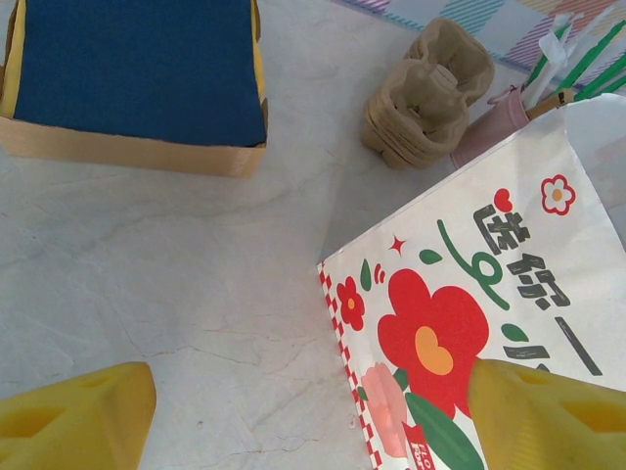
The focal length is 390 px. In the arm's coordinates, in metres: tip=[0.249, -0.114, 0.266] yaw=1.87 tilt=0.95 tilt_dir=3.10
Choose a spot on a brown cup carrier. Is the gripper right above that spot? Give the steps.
Brown cup carrier: at (428, 82)
Where the gripper would land: (176, 400)
Error right in the picture ≈ 0.225 m
Error up in the picture ≈ 0.332 m
Picture right, in the arm's axes = (cos(yaw), sin(yaw)) = (cos(1.87), sin(1.87)) = (-0.295, 0.956)
Picture up, in the arm's axes = (-sin(yaw), cos(yaw)) = (-0.956, -0.295)
Move = error right × picture right + error up × picture up = 0.225 × (-0.295, 0.956) + 0.332 × (-0.956, -0.295) = (-0.384, 0.117) m
New position = tip + move = (0.249, -0.114) + (-0.384, 0.117) = (-0.135, 0.003) m
Distance to move = √((-0.384)² + 0.117²) = 0.401 m
Lined up (within 0.02 m)? 0.401 ≥ 0.02, so no
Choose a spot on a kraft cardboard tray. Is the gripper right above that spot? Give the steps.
Kraft cardboard tray: at (24, 139)
Where the gripper would land: (176, 400)
Error right in the picture ≈ -0.140 m
Error up in the picture ≈ 0.183 m
Picture right, in the arm's axes = (cos(yaw), sin(yaw)) = (cos(1.87), sin(1.87)) = (-0.295, 0.956)
Picture up, in the arm's axes = (-sin(yaw), cos(yaw)) = (-0.956, -0.295)
Move = error right × picture right + error up × picture up = -0.140 × (-0.295, 0.956) + 0.183 × (-0.956, -0.295) = (-0.134, -0.188) m
New position = tip + move = (0.249, -0.114) + (-0.134, -0.188) = (0.115, -0.302) m
Distance to move = √((-0.134)² + (-0.188)²) = 0.231 m
Lined up (within 0.02 m)? 0.231 ≥ 0.02, so no
